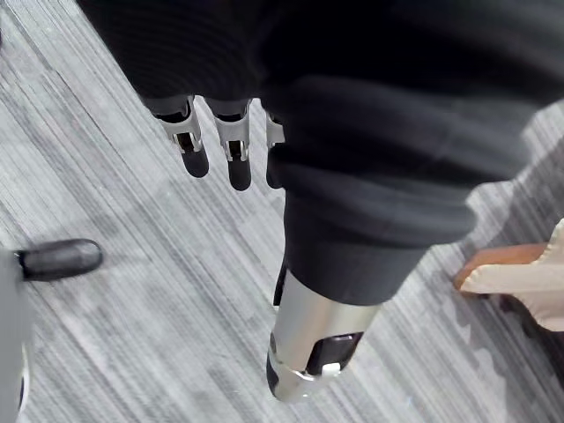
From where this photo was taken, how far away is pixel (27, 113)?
approx. 52.0 centimetres
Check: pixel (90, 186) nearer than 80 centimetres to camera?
yep
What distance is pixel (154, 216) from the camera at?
approx. 54.2 centimetres
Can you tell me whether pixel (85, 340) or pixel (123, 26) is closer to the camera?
pixel (123, 26)
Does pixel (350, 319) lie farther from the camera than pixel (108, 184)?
nope
